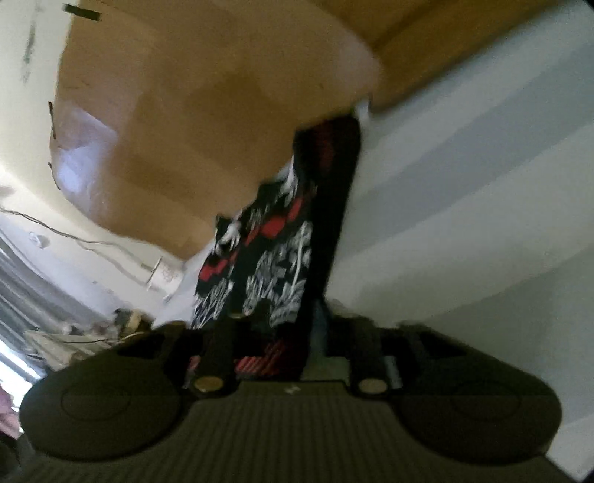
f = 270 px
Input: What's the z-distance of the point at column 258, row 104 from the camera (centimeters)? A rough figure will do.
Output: Estimated at 40 cm.
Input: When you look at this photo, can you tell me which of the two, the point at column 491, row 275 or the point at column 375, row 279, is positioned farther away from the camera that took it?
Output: The point at column 375, row 279 is deeper.
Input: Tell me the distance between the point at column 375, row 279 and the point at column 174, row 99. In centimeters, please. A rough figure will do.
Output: Roughly 44 cm in a straight line.
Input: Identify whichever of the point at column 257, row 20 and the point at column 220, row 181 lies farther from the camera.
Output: The point at column 220, row 181, I'd say.
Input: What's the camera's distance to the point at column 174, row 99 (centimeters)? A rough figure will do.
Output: Close to 40 cm.
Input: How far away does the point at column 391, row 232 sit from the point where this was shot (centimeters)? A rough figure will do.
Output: 17 cm.
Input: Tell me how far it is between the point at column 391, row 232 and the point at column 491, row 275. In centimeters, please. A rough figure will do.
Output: It's about 8 cm.
